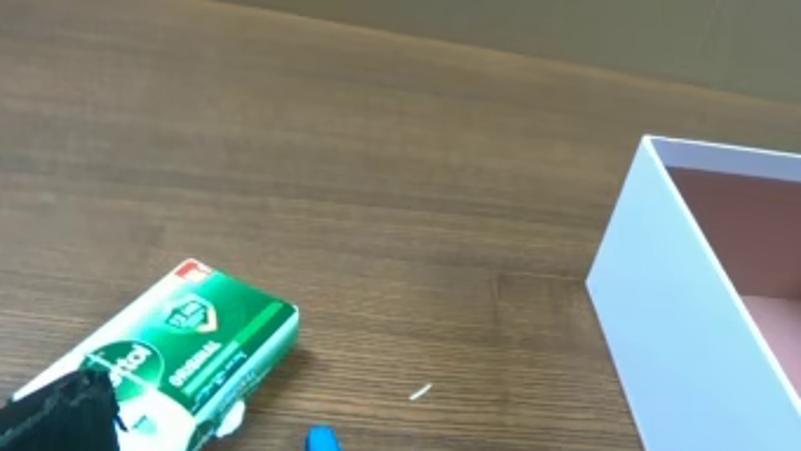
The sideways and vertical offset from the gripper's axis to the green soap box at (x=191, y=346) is 10.5 centimeters left and 11.4 centimeters down.
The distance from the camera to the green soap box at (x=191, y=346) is 27.3 centimeters.
